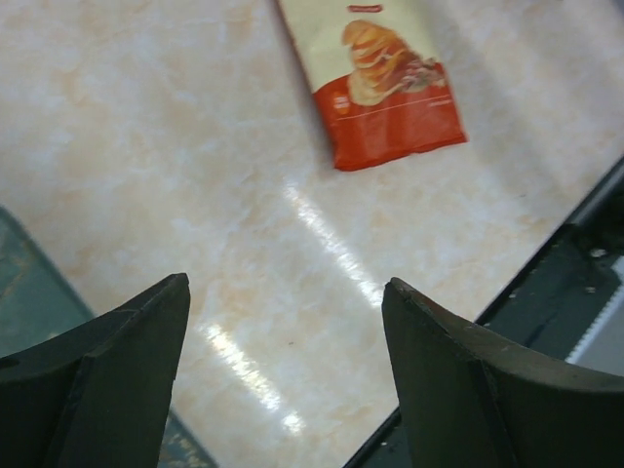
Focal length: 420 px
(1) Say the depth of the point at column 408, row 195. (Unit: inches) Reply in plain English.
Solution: The picture puts the point at column 408, row 195 at a depth of 20.4 inches.
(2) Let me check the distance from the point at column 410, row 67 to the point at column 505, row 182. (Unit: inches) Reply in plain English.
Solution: The distance from the point at column 410, row 67 to the point at column 505, row 182 is 7.9 inches.
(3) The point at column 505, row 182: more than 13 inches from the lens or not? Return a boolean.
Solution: true
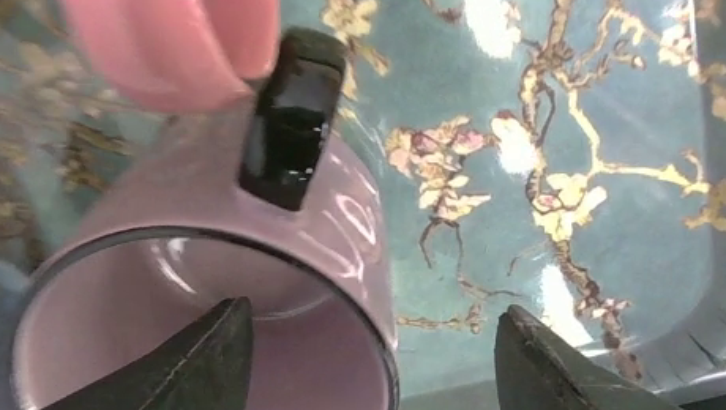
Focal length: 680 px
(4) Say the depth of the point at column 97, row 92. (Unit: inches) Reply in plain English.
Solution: The picture puts the point at column 97, row 92 at a depth of 8.3 inches.
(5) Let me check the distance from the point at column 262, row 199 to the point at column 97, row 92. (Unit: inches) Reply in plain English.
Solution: The distance from the point at column 262, row 199 to the point at column 97, row 92 is 4.1 inches.
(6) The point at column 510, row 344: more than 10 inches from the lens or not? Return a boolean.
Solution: false
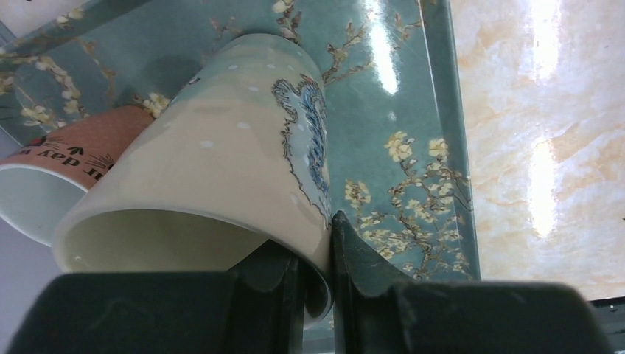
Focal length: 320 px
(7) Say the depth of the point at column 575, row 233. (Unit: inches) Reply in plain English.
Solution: The picture puts the point at column 575, row 233 at a depth of 11.6 inches.
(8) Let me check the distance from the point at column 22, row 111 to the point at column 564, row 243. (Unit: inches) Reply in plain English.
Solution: The distance from the point at column 22, row 111 to the point at column 564, row 243 is 18.6 inches.
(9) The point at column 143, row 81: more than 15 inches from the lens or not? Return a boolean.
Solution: false
